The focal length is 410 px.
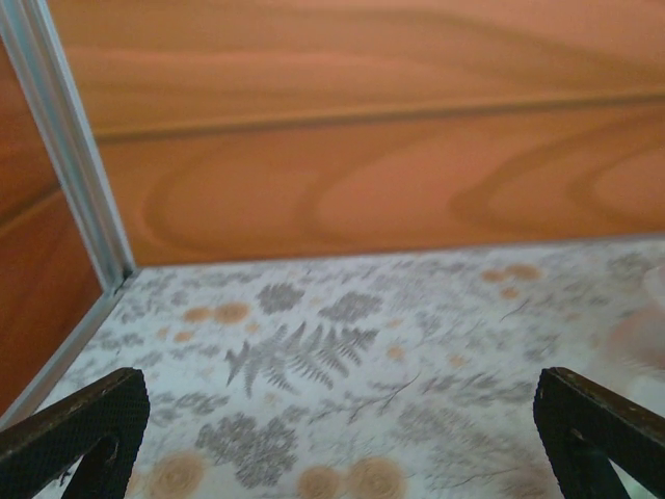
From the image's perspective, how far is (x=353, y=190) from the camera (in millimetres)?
570

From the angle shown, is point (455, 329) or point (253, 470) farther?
point (455, 329)

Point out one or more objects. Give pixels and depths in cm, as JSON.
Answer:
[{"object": "aluminium post", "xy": [62, 145], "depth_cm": 50.5}]

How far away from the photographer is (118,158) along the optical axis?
1.785ft

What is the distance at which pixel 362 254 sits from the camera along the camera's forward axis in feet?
2.017

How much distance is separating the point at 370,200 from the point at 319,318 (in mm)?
205

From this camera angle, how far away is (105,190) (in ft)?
1.832

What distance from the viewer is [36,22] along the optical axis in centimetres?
45.5

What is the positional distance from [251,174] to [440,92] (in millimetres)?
268

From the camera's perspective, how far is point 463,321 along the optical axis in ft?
1.408

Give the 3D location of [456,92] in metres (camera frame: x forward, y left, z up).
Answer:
(0.510, -0.156, 0.198)

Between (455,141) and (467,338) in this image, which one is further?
(455,141)

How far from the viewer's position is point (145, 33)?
474 mm

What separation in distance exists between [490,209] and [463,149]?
0.332 ft

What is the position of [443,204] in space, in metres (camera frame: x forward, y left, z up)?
(0.580, -0.157, 0.063)

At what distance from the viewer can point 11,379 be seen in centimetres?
41.7

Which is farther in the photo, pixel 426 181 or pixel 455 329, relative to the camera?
pixel 426 181

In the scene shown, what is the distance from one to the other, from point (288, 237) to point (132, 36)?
31.7 centimetres
